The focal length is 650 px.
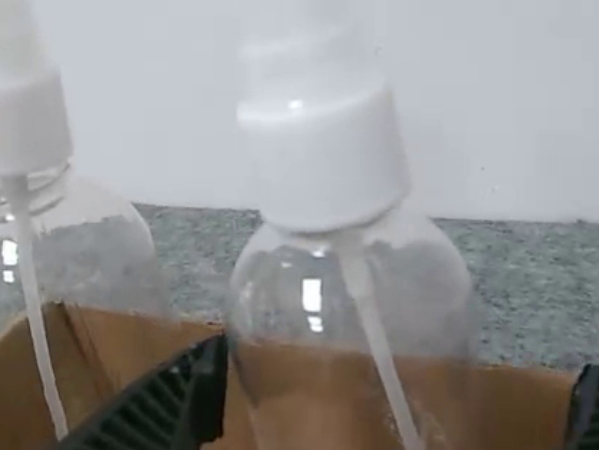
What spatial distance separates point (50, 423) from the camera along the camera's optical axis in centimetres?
18.0

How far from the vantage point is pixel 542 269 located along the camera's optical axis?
247 mm

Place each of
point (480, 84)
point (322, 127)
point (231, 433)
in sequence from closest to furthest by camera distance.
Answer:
1. point (322, 127)
2. point (231, 433)
3. point (480, 84)

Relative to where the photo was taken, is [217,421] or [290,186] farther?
[217,421]

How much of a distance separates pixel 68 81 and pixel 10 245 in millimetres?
214

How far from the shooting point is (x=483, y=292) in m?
0.241

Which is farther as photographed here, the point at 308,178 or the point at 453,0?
the point at 453,0

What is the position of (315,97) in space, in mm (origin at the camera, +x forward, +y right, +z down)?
(84, 2, -17)

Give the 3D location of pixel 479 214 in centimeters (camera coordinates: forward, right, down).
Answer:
(28.2, 7.8, -0.4)

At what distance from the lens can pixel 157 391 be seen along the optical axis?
0.106 metres

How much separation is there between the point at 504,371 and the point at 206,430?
6.5 cm

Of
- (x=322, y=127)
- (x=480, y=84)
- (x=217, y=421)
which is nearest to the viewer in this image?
(x=322, y=127)

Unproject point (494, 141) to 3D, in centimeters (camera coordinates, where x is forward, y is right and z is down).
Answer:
(26.3, 7.9, -3.4)

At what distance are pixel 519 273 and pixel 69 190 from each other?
17.6 centimetres

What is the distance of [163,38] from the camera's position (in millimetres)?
290

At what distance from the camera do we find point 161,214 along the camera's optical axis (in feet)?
1.102

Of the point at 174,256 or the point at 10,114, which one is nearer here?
the point at 10,114

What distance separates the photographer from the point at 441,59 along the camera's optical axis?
252 millimetres

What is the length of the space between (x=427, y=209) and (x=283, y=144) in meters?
0.212

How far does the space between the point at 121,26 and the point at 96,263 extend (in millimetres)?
188

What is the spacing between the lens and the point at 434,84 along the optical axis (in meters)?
0.258

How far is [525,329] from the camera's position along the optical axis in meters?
0.221
